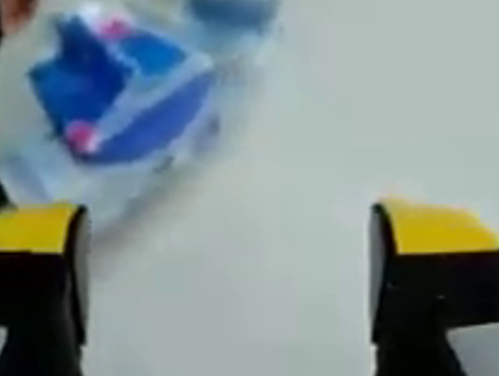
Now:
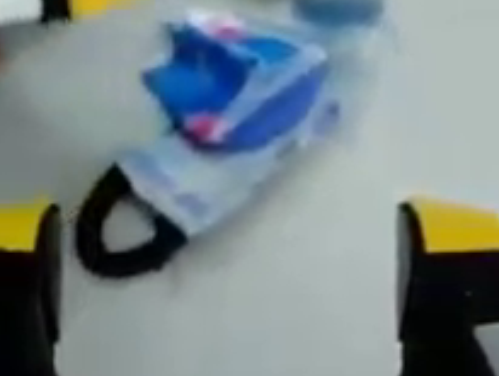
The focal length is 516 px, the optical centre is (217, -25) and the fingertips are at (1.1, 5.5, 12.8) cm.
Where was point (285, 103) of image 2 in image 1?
[164, 114]
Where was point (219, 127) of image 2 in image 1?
[95, 136]
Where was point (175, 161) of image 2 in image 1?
[52, 170]
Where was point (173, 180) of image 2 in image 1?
[48, 190]
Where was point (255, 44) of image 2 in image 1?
[137, 48]
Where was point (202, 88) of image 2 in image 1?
[82, 92]
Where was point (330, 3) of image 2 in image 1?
[223, 3]
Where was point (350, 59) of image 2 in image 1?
[236, 67]
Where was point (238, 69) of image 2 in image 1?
[116, 75]
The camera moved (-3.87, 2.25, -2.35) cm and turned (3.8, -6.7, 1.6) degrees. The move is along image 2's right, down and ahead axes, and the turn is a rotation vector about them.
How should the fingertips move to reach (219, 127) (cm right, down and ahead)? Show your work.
In image 1: (95, 136)
Lens distortion: too large to triangulate
Depth by eye ≈ 31.3 cm
Right of the camera ≈ 0.1 cm
Down from the camera ≈ 9.5 cm
Offset = (right, down, depth) − fingertips = (0.1, 9.5, 31.3) − (1.1, 5.5, 12.8) = (-1.0, 4.0, 18.5) cm
Between the fingers? no
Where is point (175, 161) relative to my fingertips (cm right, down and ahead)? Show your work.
In image 1: (52, 170)
Lens distortion: too large to triangulate
Depth by eye ≈ 32.8 cm
Right of the camera ≈ -2.8 cm
Down from the camera ≈ 12.4 cm
Offset = (right, down, depth) − fingertips = (-2.8, 12.4, 32.8) − (1.1, 5.5, 12.8) = (-3.9, 6.9, 20.0) cm
Between the fingers? no
